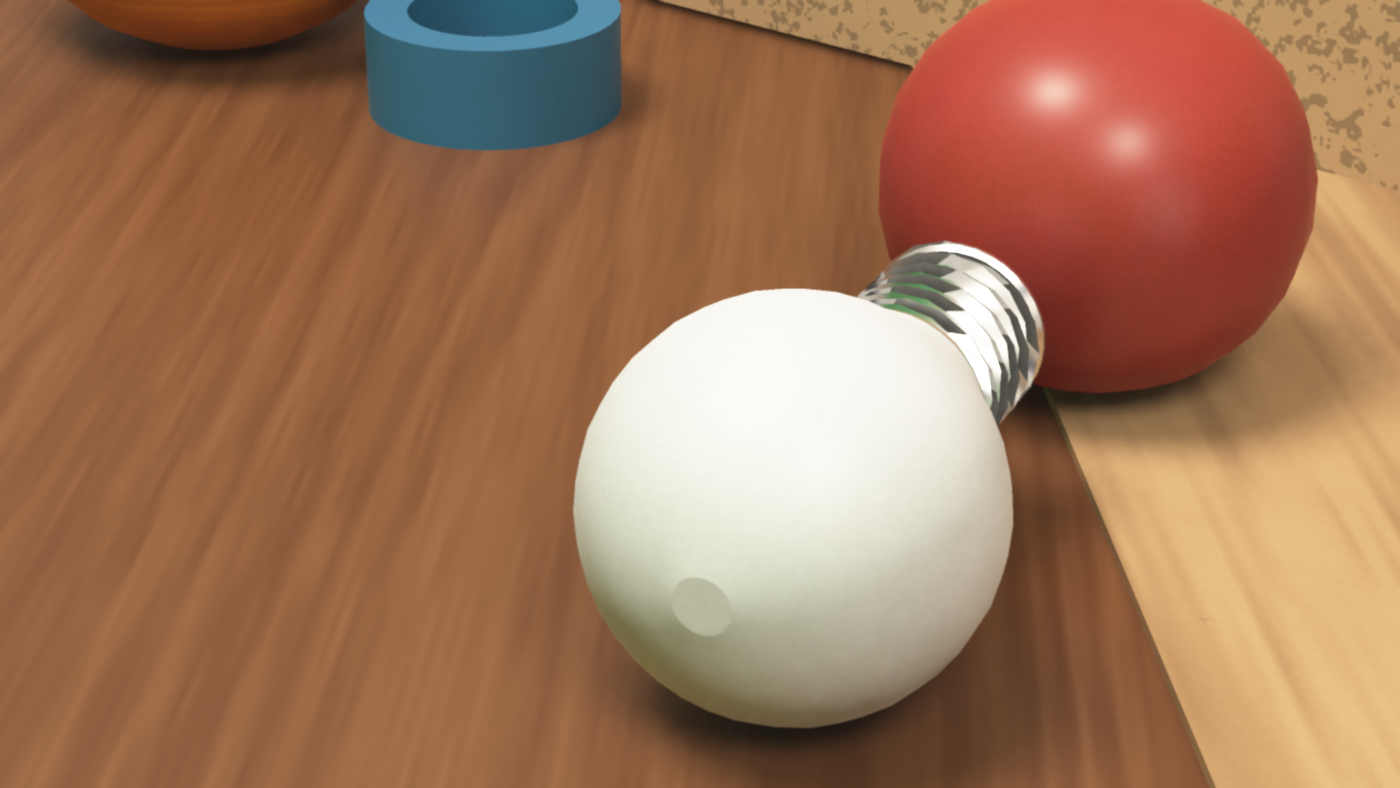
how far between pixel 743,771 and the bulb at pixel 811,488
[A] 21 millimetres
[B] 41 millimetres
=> B
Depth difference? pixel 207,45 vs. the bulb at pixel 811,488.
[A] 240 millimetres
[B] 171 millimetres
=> A
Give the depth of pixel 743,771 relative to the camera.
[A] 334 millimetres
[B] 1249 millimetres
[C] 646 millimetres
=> A
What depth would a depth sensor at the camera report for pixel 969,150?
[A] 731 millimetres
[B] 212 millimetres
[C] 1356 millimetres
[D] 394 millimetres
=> D
